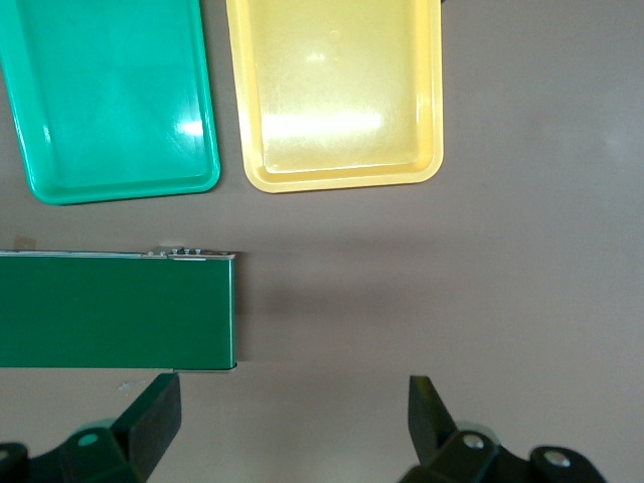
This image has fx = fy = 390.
Prompt: What depth would a depth sensor at the camera report for the long dark-green conveyor belt at [112, 313] (mm)?
Response: 496

Prompt: Work out how far the spot at [280, 427] is from the camera's viewpoint. I need it in mm.
Response: 610

Prompt: How far into the scene is the yellow tray at [338, 96], counting from the camera (mm)?
Response: 521

Prompt: Camera-to-spot at [181, 167] range (mm)?
Response: 532

Prompt: How far apart are the yellow tray at [338, 96] and the long dark-green conveyor belt at [112, 313] in real space, point to point (mm)?
Response: 410

Prompt: How much distance separates the camera from the spot at [50, 75] (mm)?
Response: 505

Prompt: Of the spot at [236, 107] and the spot at [277, 413], which sits deeper in the scene?
Response: spot at [277, 413]

